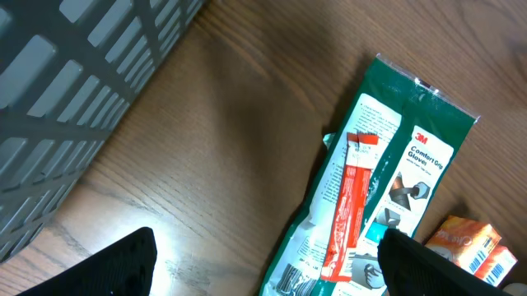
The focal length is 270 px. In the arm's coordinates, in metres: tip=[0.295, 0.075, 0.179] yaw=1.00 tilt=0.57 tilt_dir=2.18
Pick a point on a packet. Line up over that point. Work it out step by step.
Packet: pixel (465, 238)
Going straight down, the gripper lands at: (220, 192)
Offset right in the picture ≈ 0.263 m
Offset up in the picture ≈ -0.052 m
Picture right, in the arm's axes = (cos(yaw), sin(yaw)) = (cos(1.00), sin(1.00)) = (0.540, 0.841)
Picture up, in the arm's axes = (-sin(yaw), cos(yaw)) = (-0.841, 0.540)
Move = offset right * picture right + offset up * picture up = 0.263 * (0.540, 0.841) + (-0.052) * (-0.841, 0.540) = (0.186, 0.193) m
Goal = tip + move = (0.295, 0.075) + (0.186, 0.193) = (0.481, 0.268) m
Length of the move = sqrt(0.186^2 + 0.193^2) = 0.268 m
Already lined up (within 0.02 m)? 0.268 >= 0.02, so no
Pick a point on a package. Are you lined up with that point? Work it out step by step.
Package: pixel (401, 110)
Going straight down, the gripper lands at: (220, 192)
Offset right in the picture ≈ 0.179 m
Offset up in the picture ≈ 0.085 m
Picture right, in the arm's axes = (cos(yaw), sin(yaw)) = (cos(1.00), sin(1.00)) = (0.540, 0.841)
Picture up, in the arm's axes = (-sin(yaw), cos(yaw)) = (-0.841, 0.540)
Move = offset right * picture right + offset up * picture up = 0.179 * (0.540, 0.841) + 0.085 * (-0.841, 0.540) = (0.025, 0.196) m
Goal = tip + move = (0.295, 0.075) + (0.025, 0.196) = (0.320, 0.271) m
Length of the move = sqrt(0.025^2 + 0.196^2) = 0.198 m
Lined up (within 0.02 m)? 0.198 >= 0.02, so no
